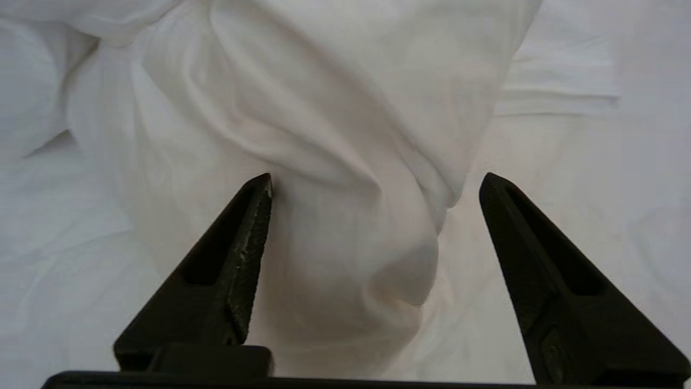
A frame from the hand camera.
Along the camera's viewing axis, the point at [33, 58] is 28.0 centimetres out.
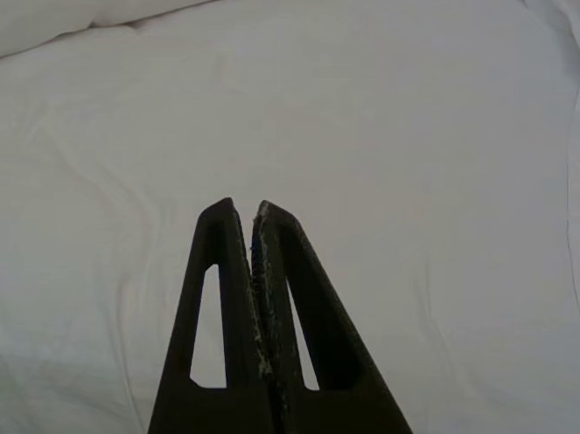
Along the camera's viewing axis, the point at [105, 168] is 43.3 centimetres out.
